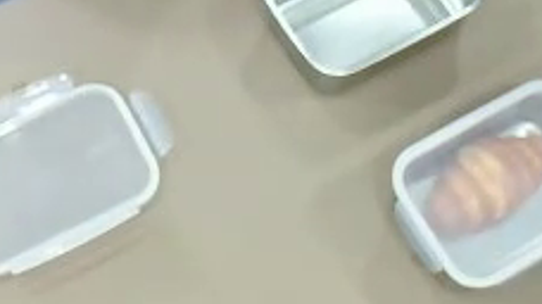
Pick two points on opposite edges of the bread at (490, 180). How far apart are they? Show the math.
Physical size ~ 7.1 cm
Endpoints: (460, 150), (517, 207)
Size in the image = sqrt((517 - 460)**2 + (207 - 150)**2) = 81 px
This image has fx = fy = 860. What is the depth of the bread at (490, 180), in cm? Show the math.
Distance from the camera = focal length * physical size / size in the image = 860 * 7.1 / 81 = 75.4 cm
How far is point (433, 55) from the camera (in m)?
0.81
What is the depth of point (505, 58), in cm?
80.9
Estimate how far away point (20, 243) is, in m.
0.72
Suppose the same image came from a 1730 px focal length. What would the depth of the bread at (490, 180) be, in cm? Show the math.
Distance from the camera = focal length * physical size / size in the image = 1730 * 7.1 / 81 = 151.6 cm
